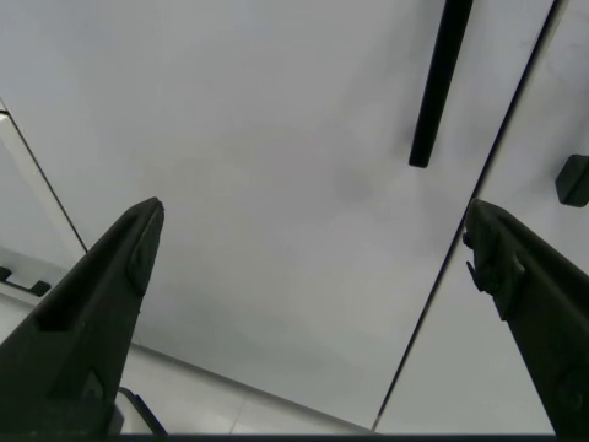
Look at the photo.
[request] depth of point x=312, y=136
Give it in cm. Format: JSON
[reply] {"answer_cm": 24.3}
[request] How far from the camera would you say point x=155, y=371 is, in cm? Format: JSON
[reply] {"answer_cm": 70.1}
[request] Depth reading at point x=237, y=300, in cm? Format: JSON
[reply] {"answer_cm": 42.4}
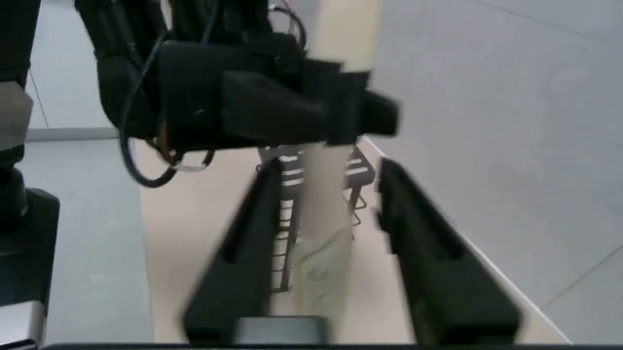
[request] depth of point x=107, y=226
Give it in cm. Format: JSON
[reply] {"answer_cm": 139.5}
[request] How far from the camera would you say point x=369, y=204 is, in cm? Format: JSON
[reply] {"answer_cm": 62.4}
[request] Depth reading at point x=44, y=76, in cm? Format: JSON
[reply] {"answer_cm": 139.3}
